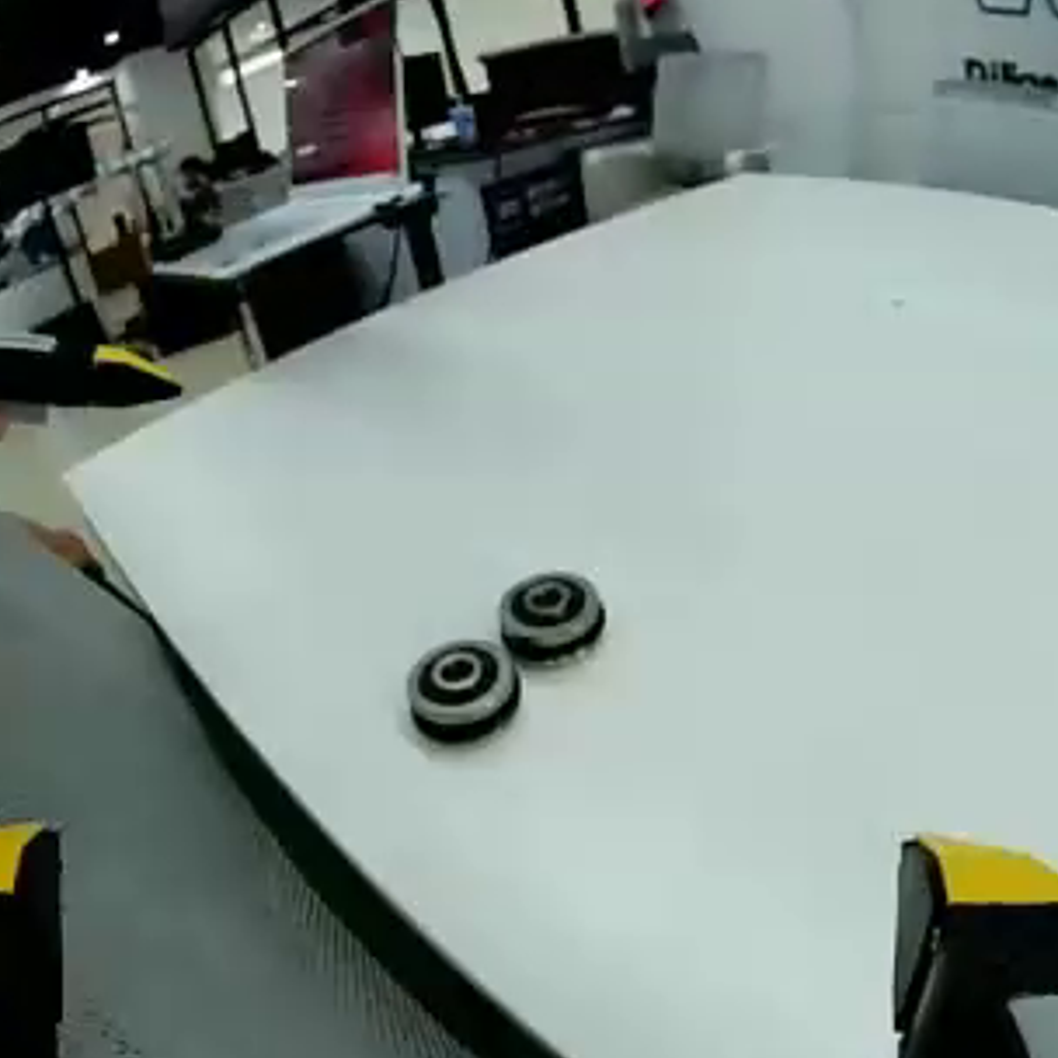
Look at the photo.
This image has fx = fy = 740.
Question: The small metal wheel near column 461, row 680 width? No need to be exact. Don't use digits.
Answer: four centimetres

